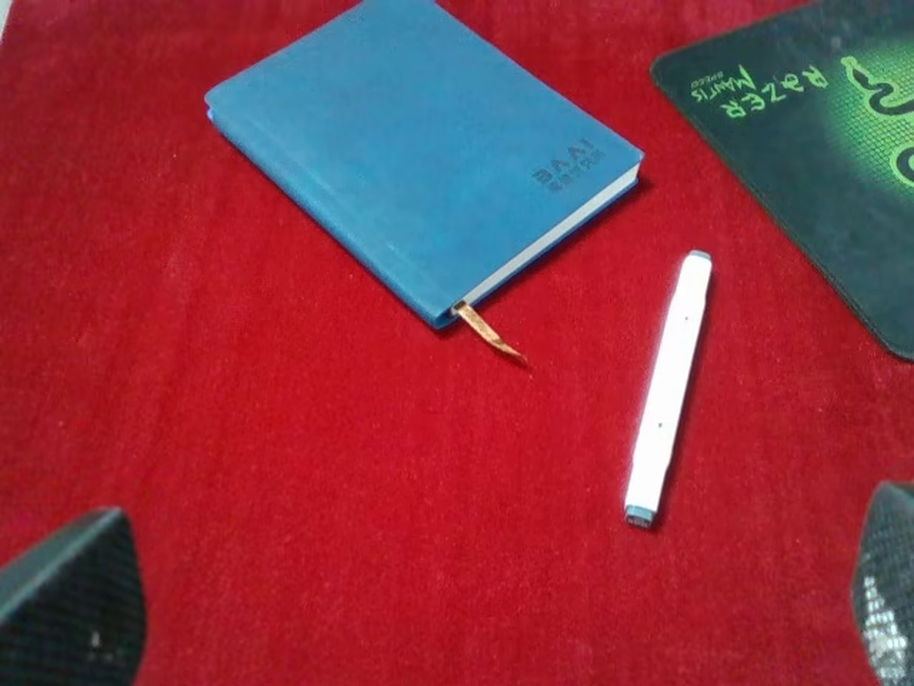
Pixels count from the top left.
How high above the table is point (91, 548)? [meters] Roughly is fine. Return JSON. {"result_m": 0.26}
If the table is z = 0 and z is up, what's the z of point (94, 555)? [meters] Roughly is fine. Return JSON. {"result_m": 0.26}
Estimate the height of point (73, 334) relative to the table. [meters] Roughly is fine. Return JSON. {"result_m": 0.00}
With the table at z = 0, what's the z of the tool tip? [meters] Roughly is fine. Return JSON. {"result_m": 0.24}
